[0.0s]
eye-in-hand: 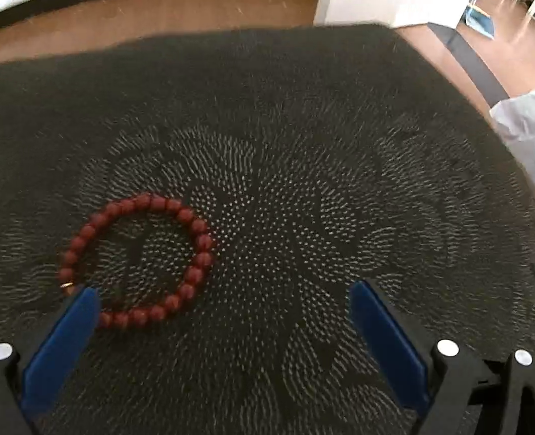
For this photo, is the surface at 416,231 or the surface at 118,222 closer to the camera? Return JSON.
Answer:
{"answer": "surface at 118,222"}
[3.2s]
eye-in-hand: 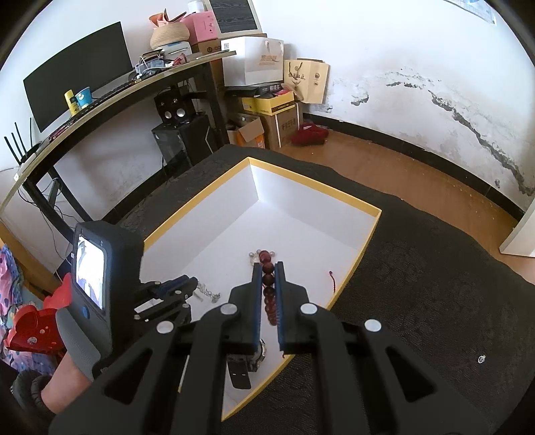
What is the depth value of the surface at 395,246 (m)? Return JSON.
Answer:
{"answer_m": 0.316}
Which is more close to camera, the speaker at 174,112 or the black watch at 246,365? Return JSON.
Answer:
{"answer": "black watch"}
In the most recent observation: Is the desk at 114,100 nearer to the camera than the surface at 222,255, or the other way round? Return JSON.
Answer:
{"answer": "surface at 222,255"}
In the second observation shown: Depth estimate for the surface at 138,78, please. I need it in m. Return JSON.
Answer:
{"answer_m": 0.587}
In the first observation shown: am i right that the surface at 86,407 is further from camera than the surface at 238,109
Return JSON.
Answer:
{"answer": false}
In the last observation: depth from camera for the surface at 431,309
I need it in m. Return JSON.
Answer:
{"answer_m": 0.228}
